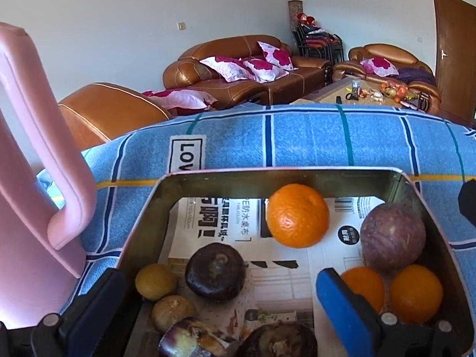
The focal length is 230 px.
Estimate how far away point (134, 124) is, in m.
0.777
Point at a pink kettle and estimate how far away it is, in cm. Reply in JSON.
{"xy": [30, 234], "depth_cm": 12.9}
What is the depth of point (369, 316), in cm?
6.4
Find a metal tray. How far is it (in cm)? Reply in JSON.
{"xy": [389, 184], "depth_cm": 15.6}
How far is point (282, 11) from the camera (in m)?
2.761
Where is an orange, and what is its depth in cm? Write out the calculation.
Position in the image: (296, 210)
Edges: (297, 183), (297, 247)
Apparent size = 247 − 183 = 64 px
Actual size ≈ 4.3 cm
Distance from the camera = focal length × actual size ÷ apparent size = 230 × 4.3 ÷ 64 = 15.5 cm
